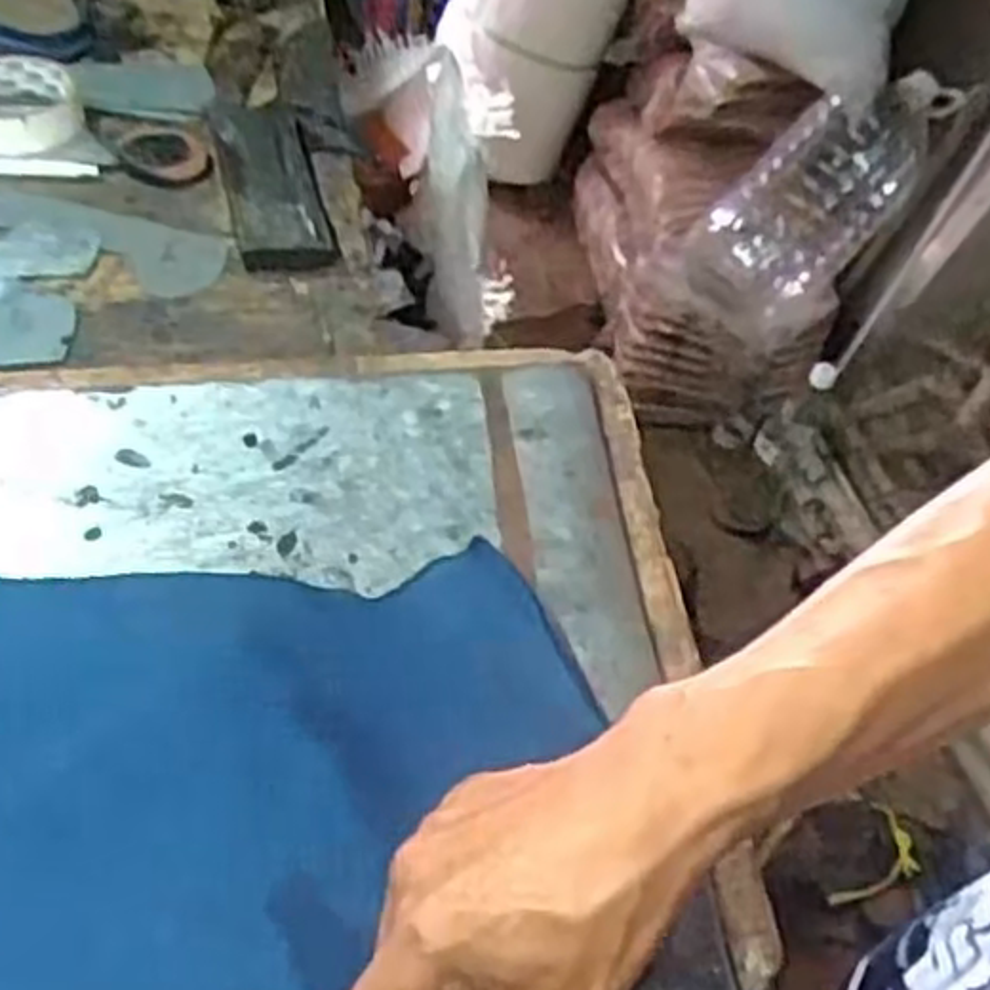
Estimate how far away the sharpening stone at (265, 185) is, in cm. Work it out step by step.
Edges: (245, 105), (290, 270)
Physical size ~ 10.4 cm
Apparent size = sqrt((290 - 245)**2 + (270 - 105)**2) = 171 px
Focal length ~ 1230 px
Distance from the camera = focal length * physical size / apparent size = 1230 * 10.4 / 171 = 74.8 cm
